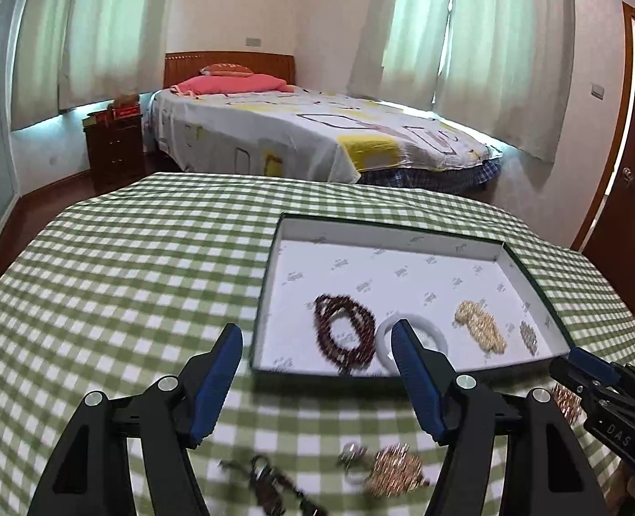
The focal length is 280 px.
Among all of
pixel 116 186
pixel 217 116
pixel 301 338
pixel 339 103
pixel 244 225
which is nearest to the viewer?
pixel 301 338

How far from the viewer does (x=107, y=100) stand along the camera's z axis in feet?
4.672

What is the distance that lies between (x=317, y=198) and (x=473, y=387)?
42.6 centimetres

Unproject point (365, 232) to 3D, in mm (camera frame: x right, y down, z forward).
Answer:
(61, -32, 347)

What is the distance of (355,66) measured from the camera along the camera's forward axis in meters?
1.882

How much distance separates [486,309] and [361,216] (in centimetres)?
23.1

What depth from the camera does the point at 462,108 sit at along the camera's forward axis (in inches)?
56.22

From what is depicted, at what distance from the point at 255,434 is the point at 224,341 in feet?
0.358

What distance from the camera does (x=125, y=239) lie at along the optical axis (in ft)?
1.021

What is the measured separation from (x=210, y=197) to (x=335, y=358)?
332 mm

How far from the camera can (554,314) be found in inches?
9.38

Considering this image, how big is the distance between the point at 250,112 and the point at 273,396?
844 millimetres

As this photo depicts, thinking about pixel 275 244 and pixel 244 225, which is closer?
pixel 275 244

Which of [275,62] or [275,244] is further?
[275,62]

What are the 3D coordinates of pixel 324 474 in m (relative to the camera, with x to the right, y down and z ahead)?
(0.004, 0.141, 0.141)

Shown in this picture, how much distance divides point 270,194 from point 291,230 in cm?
14.1

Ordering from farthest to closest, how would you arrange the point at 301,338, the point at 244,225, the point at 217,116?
the point at 217,116, the point at 244,225, the point at 301,338

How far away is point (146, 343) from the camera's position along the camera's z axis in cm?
20.1

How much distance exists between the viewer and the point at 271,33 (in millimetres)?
2103

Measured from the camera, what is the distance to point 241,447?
150 millimetres

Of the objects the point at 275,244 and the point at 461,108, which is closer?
the point at 275,244

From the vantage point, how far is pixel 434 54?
1400 mm

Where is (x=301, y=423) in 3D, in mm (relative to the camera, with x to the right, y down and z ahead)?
(-11, 116, 171)
